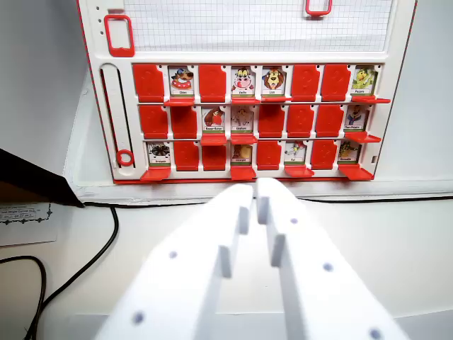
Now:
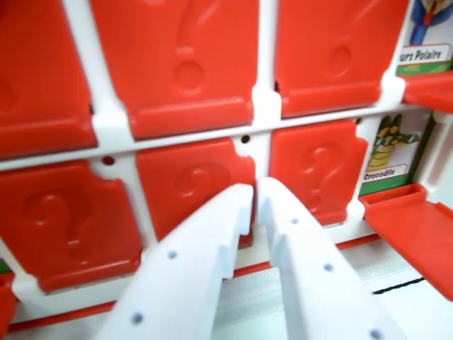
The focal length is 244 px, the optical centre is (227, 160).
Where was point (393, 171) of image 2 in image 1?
[350, 159]
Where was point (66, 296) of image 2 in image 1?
[260, 171]
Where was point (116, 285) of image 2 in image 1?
[270, 172]
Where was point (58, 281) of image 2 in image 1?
[261, 166]
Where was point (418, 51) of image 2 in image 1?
[352, 126]
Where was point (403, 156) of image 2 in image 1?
[353, 154]
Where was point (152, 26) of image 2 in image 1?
[295, 119]
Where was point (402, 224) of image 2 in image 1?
[347, 170]
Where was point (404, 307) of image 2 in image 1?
[356, 211]
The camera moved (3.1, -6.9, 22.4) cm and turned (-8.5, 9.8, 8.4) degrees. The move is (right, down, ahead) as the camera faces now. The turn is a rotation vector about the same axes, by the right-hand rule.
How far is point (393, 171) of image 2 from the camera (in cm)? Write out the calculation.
Match in image 1: (350, 159)
Lens distortion: small
Without the rotation = (350, 159) rotated by (8.5, -9.8, -8.4) degrees = (299, 110)
Shift in x = 299 − 393 = -94 px
Pixels from centre = 299 − 227 = 72 px
Depth = (focal length × move right − pixels from centre × move ahead) / shift = (244 × 3.1 − 72 × 22.4) / (-94) = (756.4 − 1612.8) / (-94) = -856.4 / (-94) = 9.1 cm
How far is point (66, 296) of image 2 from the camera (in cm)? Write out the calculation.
Match in image 1: (260, 171)
Lens distortion: small
Without the rotation = (260, 171) rotated by (8.5, -9.8, -8.4) degrees = (217, 133)
Shift in y = 133 − 296 = -163 px
Pixels from centre = 133 − 160 = -27 px
Depth = (focal length × move down − pixels from centre × move ahead) / shift = (244 × (-6.9) − (-27) × 22.4) / (-163) = (-1683.6 − (-604.8)) / (-163) = -1078.8 / (-163) = 6.6 cm
